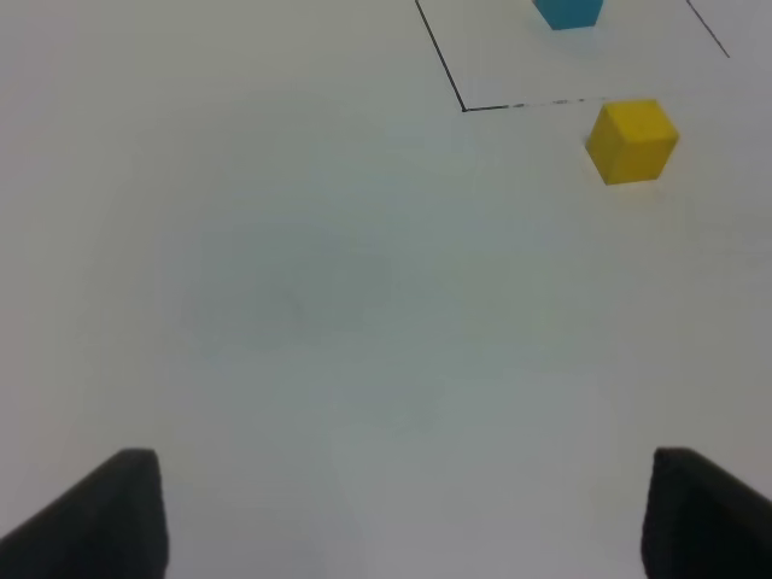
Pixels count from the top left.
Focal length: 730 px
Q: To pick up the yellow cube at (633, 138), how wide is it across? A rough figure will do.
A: That'd be about 6 centimeters.
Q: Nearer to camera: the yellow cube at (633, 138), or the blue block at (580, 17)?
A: That's the yellow cube.
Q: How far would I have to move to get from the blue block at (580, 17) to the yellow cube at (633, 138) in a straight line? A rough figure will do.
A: It's about 18 centimeters.
